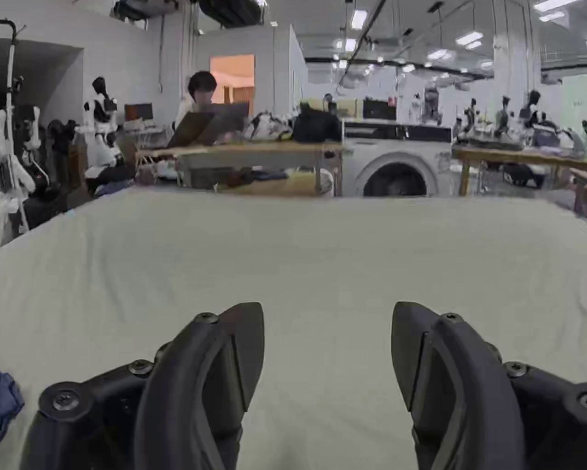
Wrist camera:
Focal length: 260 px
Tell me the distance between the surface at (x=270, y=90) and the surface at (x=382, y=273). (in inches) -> About 237.8 inches
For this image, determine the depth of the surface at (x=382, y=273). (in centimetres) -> About 49.6 centimetres
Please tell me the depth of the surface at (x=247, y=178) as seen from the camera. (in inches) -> About 71.4 inches
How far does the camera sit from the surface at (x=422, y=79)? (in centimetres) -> About 639.8 centimetres
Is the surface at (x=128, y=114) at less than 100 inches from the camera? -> No
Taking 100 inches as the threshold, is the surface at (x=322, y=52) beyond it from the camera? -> Yes
